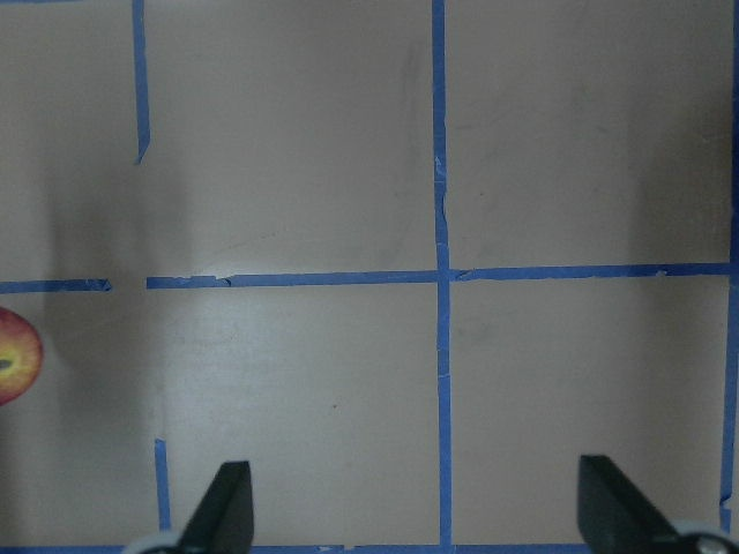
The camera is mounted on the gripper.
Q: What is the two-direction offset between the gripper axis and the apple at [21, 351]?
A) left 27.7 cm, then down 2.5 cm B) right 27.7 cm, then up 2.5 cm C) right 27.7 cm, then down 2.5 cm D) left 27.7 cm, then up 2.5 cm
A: A
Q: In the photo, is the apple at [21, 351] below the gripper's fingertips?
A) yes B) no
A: B
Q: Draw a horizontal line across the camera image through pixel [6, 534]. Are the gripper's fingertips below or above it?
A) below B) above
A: B
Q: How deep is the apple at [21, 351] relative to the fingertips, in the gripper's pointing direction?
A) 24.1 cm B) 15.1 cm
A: A
